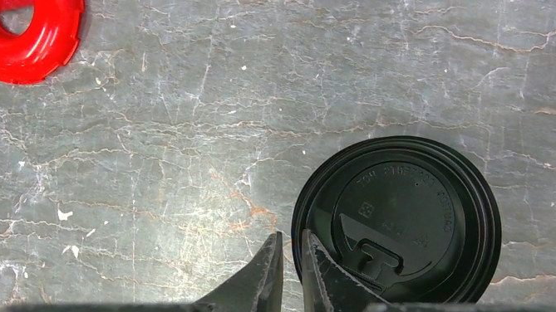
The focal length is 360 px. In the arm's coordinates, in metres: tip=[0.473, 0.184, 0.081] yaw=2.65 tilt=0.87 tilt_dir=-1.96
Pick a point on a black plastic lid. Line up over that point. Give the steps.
Black plastic lid: pixel (396, 207)
Spot straight below the gripper: (306, 225)
Gap right in the picture ≈ 0.048 m
Gap up in the picture ≈ 0.013 m
Picture right, in the arm's axes = (cos(yaw), sin(yaw)) = (cos(2.65), sin(2.65)) = (-0.882, 0.472)
Picture up, in the arm's axes = (-sin(yaw), cos(yaw)) = (-0.472, -0.882)
Move = gap right × picture right + gap up × picture up = 0.048 × (-0.882, 0.472) + 0.013 × (-0.472, -0.882) = (-0.048, 0.011) m
New position = tip + move = (0.473, 0.184) + (-0.048, 0.011) = (0.425, 0.195) m
Length of the move = √((-0.048)² + 0.011²) = 0.049 m
Lined up to begin with (within 0.02 m)? 0.049 ≥ 0.02, so no
